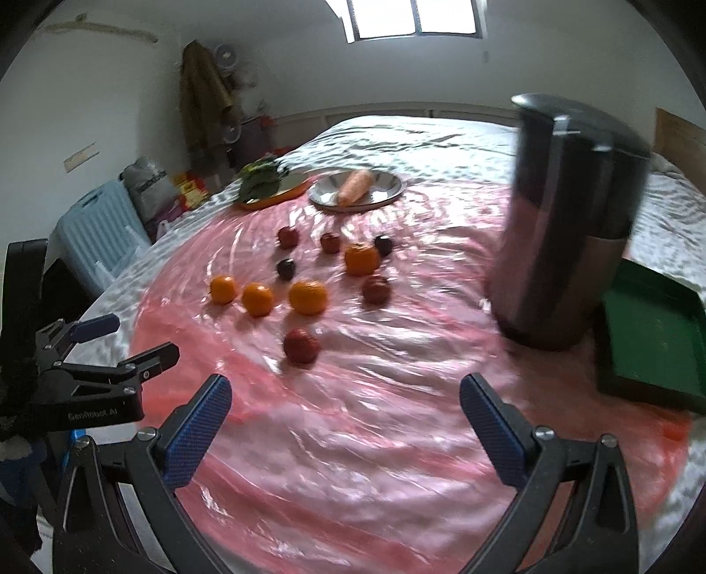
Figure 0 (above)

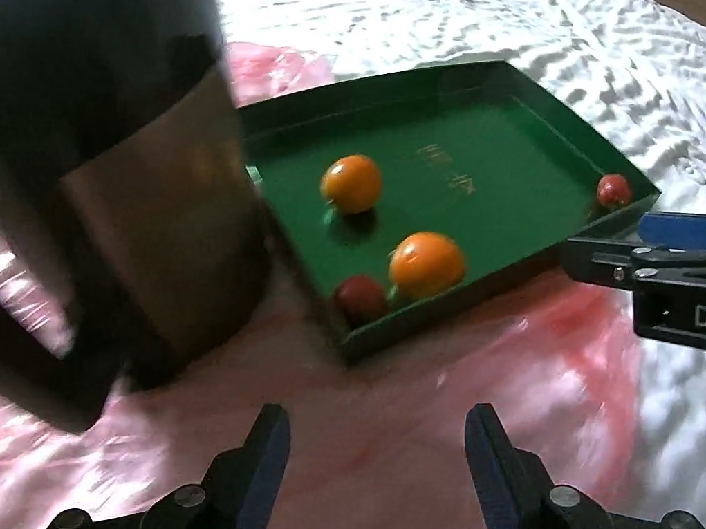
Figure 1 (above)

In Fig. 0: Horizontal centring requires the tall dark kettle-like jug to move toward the left.
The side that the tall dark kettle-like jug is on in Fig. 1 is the left.
